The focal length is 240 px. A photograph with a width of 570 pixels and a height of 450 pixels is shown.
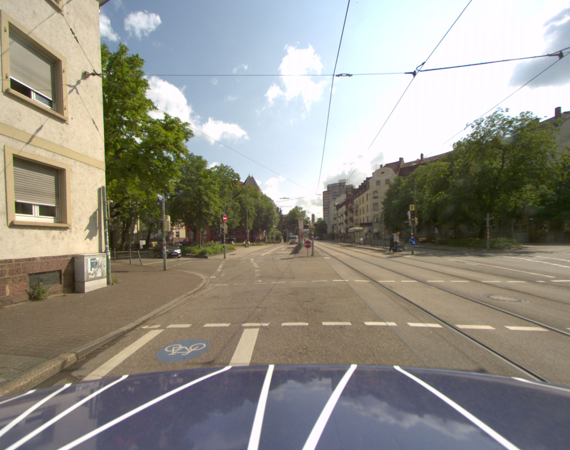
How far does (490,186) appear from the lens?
2351cm

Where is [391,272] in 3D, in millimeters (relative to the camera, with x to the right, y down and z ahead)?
(4638, 2092, 10852)

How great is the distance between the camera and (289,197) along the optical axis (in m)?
41.4

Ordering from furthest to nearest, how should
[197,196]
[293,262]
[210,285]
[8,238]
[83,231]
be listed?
1. [197,196]
2. [293,262]
3. [210,285]
4. [83,231]
5. [8,238]

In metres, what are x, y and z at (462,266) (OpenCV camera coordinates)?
(8.53, 2.03, 12.19)

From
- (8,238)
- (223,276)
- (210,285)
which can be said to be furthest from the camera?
(223,276)

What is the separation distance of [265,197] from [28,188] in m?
60.7

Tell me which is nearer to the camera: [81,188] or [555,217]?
[81,188]

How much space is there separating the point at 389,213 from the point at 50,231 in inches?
2120

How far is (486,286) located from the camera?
762 centimetres

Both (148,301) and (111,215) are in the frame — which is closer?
(148,301)

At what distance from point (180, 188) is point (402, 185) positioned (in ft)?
140

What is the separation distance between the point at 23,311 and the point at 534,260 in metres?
22.0

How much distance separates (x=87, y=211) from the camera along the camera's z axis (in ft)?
24.0

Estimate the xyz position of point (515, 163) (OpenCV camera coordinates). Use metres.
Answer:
(21.97, -5.80, 25.16)

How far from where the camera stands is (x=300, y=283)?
8600mm

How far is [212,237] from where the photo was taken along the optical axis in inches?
2527

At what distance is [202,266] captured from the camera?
1533cm

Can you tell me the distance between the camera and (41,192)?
6.11 metres

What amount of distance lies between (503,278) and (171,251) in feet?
72.1

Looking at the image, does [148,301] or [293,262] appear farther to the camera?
[293,262]

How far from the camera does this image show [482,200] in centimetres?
2563

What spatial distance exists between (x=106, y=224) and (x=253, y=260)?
12500 mm
